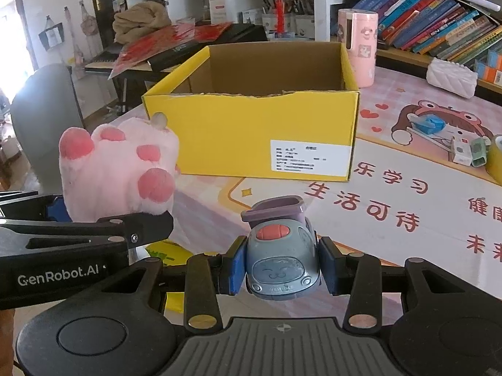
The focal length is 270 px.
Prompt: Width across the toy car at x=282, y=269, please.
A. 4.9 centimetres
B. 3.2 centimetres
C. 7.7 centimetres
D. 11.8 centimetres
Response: B

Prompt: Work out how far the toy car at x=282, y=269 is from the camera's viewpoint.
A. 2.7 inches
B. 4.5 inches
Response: B

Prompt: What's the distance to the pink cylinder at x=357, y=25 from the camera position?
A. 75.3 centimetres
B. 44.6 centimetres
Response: B

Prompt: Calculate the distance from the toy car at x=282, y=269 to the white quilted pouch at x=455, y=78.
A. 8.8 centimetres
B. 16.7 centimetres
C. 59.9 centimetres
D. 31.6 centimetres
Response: C

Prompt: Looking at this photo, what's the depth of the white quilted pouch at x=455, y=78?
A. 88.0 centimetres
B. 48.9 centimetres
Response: B

